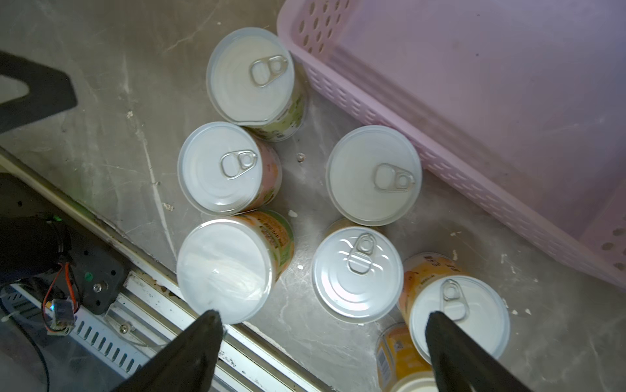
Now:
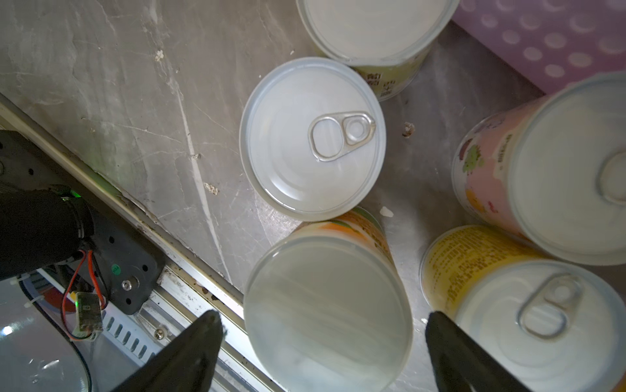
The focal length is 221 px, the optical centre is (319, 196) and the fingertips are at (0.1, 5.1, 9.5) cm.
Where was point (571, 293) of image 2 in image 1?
[370, 244]
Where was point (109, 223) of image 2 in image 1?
[84, 240]
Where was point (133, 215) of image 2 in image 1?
[105, 232]
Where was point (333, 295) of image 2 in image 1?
[227, 253]
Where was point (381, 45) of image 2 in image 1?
[257, 112]
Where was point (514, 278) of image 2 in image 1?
[340, 239]
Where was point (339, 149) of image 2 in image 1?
[238, 171]
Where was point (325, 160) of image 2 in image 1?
[231, 178]
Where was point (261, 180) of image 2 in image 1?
[194, 195]
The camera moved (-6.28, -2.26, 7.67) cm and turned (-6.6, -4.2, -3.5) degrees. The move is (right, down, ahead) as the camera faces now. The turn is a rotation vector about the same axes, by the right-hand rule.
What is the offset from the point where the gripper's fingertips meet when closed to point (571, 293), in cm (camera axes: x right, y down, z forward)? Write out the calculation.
Same point in image 1: (370, 244)
Lens distortion: small
Without the rotation = (370, 244) rotated by (6.6, 4.2, 3.5) degrees = (384, 222)
Disparity in x = 384 - 571 = -187 px
Pixels from centre = 384 - 319 = 65 px
Depth = (focal length * move right - pixels from centre * move ahead) / disparity = (221 * (-6.28) - 65 * 7.67) / (-187) = (-1387.88 - 498.55) / (-187) = -1886.43 / (-187) = 10.1 cm
Right of the camera ≈ 11.6 cm
Down from the camera ≈ 4.1 cm
Offset = (right, down, depth) - fingertips = (11.6, 4.1, 10.1) - (0.1, 5.1, 9.5) = (11.5, -1.0, 0.6) cm
Between the fingers? no
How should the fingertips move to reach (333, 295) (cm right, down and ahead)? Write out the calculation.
Same point in image 1: (227, 253)
Lens distortion: small
Without the rotation = (227, 253) rotated by (6.6, 4.2, 3.5) degrees = (245, 220)
Disparity in x = 245 - 333 = -88 px
Pixels from centre = 245 - 319 = -74 px
Depth = (focal length * move right - pixels from centre * move ahead) / disparity = (221 * (-6.28) - (-74) * 7.67) / (-88) = (-1387.88 - (-567.58)) / (-88) = -820.3 / (-88) = 9.3 cm
Right of the camera ≈ 0.6 cm
Down from the camera ≈ 3.9 cm
Offset = (right, down, depth) - fingertips = (0.6, 3.9, 9.3) - (0.1, 5.1, 9.5) = (0.5, -1.2, -0.2) cm
Between the fingers? maybe
